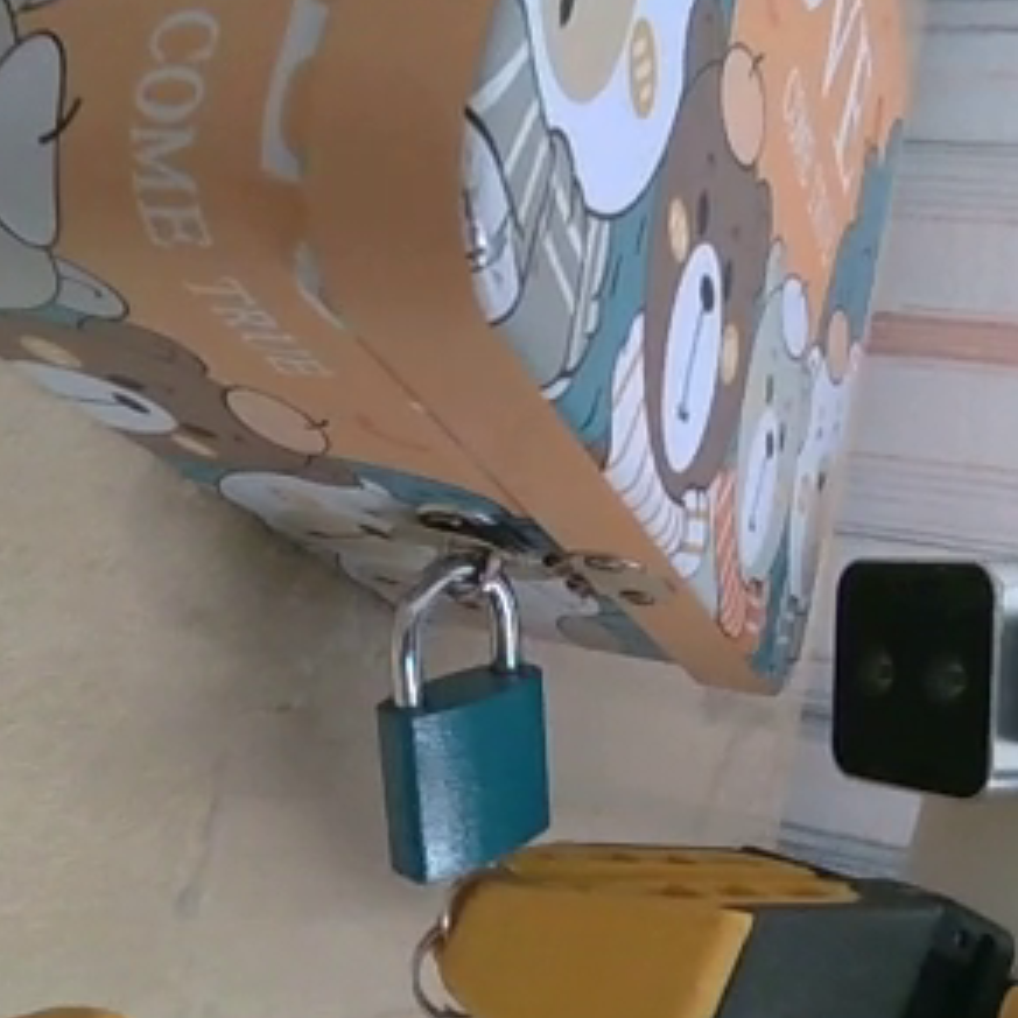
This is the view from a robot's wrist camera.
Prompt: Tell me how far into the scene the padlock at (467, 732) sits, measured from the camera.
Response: Around 7.2 inches

